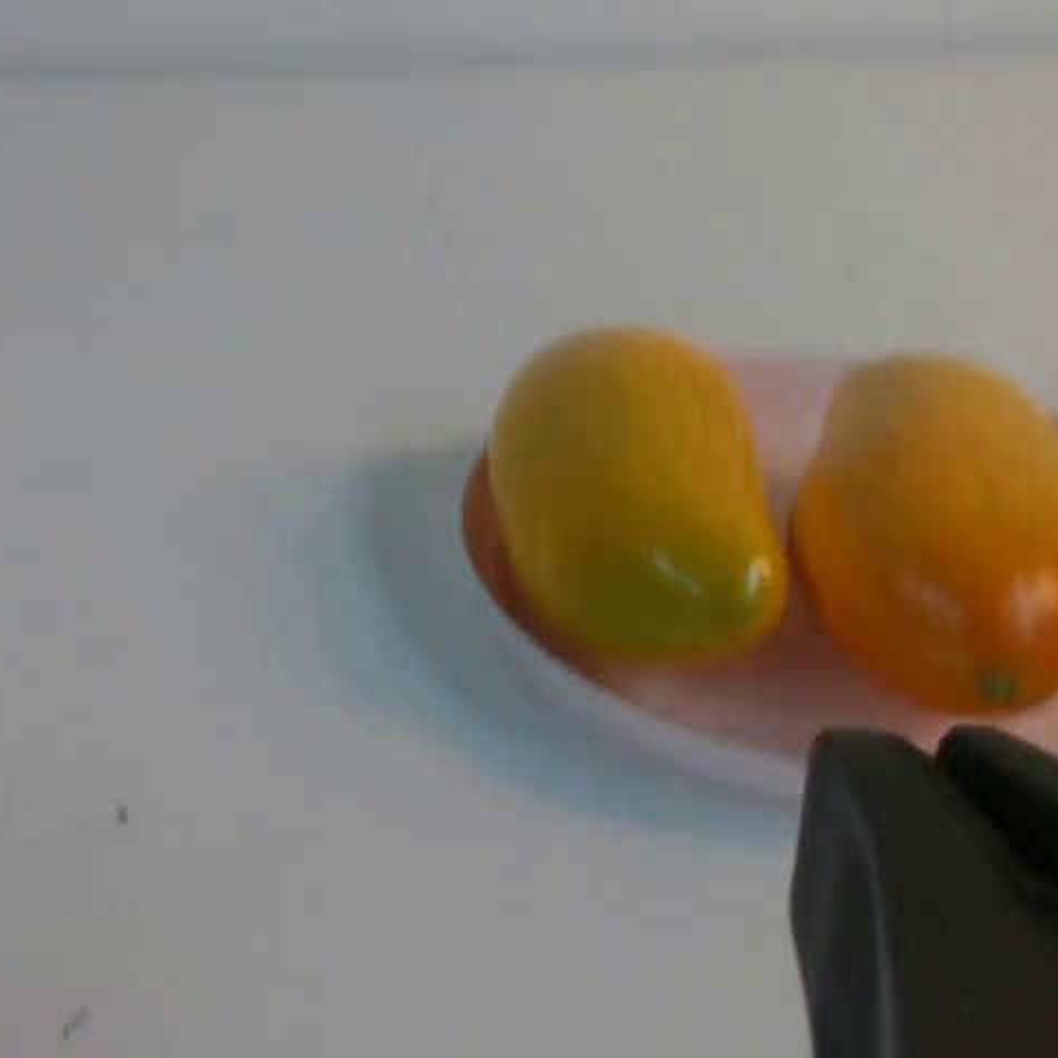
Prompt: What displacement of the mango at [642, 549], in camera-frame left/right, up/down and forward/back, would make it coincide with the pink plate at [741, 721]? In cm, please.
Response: right by 2.5, then down by 3.9, then forward by 1.7

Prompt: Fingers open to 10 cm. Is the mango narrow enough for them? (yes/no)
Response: yes

